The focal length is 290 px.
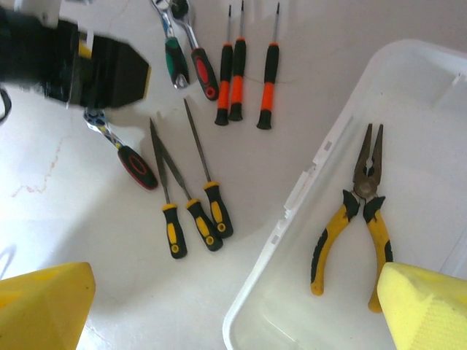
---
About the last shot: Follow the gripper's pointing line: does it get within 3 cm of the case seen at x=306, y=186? No.
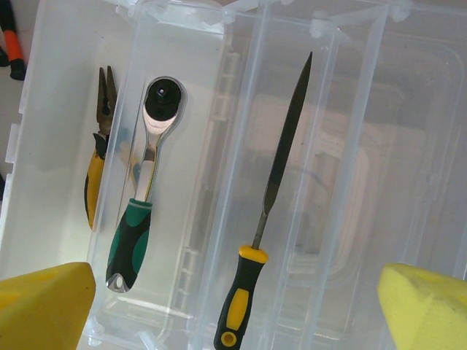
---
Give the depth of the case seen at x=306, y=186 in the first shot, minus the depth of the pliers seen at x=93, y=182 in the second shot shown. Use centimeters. -7.0
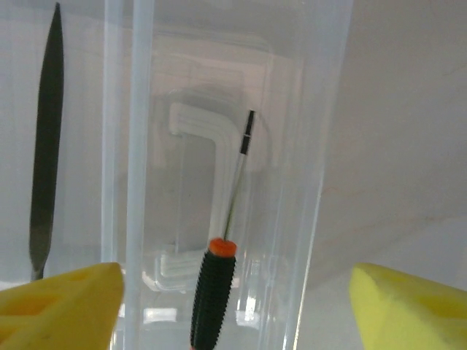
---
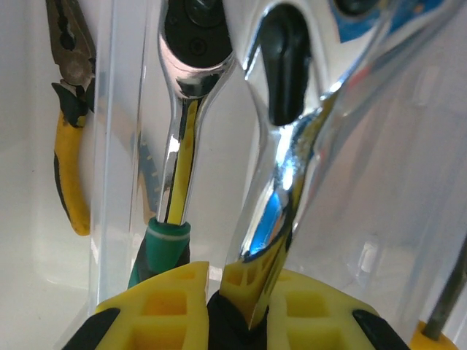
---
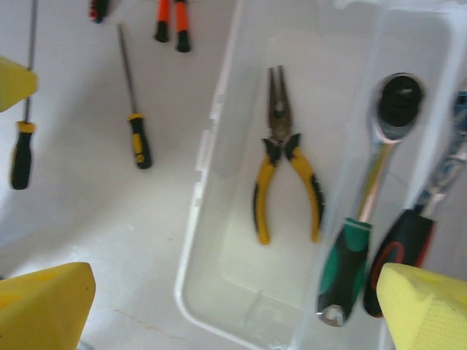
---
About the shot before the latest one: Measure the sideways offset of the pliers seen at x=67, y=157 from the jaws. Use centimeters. 10.5 left
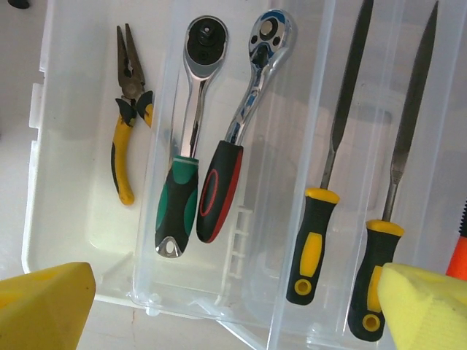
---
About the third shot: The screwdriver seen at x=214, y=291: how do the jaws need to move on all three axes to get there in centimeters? 0.8 left, 1.7 down and 0.9 forward
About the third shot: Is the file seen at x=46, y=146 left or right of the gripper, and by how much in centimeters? 13.4 left
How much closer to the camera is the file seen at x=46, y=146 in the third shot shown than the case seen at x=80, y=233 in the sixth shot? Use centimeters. 7.3
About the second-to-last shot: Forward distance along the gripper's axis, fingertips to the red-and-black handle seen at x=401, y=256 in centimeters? 5.0
